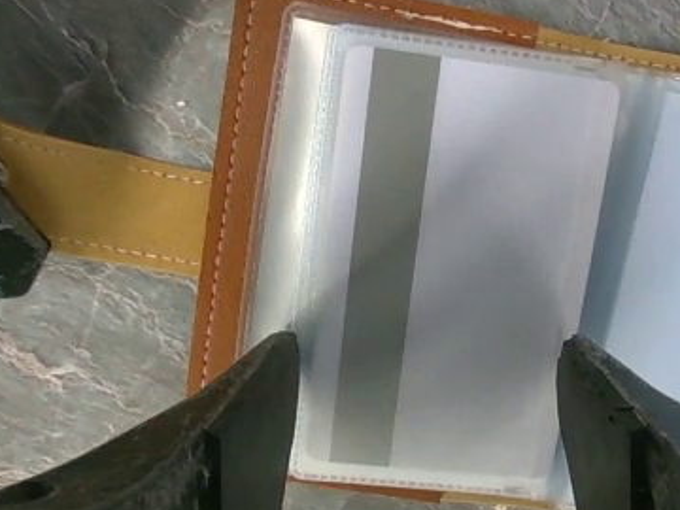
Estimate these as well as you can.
d(pixel (197,33), pixel (231,374)) (millimetres):
69
range to pixel (197,33) (millimetres):
149
range to pixel (252,191) (millimetres):
150
pixel (516,191) depth beyond pixel (231,374) (millimetres):
22
pixel (618,127) camera range (millimetres):
144
range to pixel (612,501) (millimetres):
102
pixel (588,482) distance from lens (millimetres):
117
